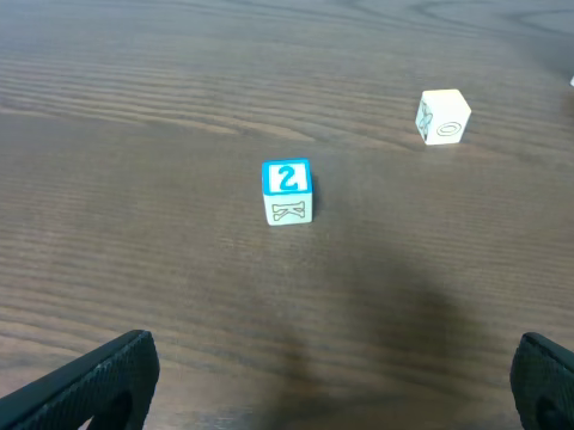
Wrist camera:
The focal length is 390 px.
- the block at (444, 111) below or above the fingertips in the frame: above
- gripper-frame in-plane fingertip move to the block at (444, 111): 3.3 inches right, 0.6 inches up
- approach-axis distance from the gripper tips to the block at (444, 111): 8.8 inches
